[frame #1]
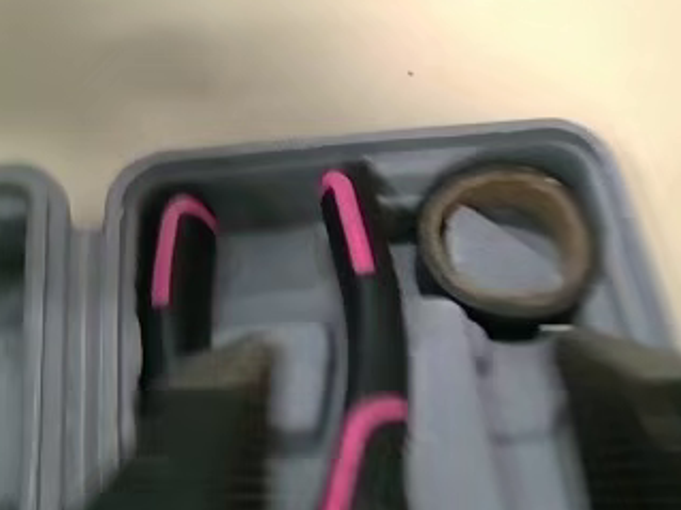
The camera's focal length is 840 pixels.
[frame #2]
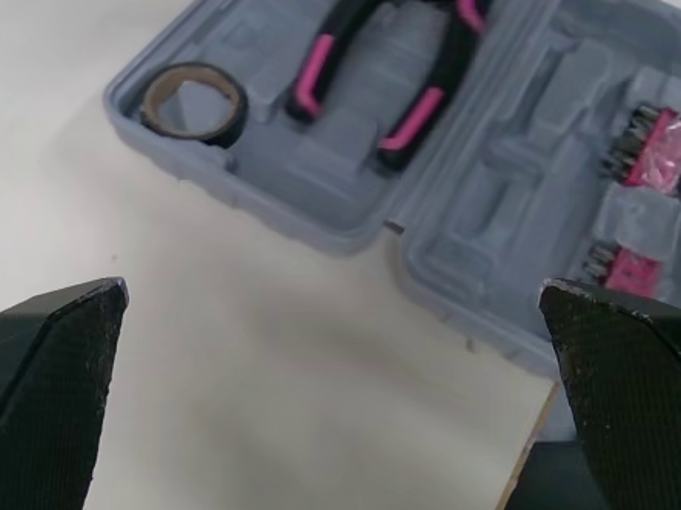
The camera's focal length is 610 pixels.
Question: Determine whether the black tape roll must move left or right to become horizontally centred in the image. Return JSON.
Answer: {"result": "right"}

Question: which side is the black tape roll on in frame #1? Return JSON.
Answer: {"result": "right"}

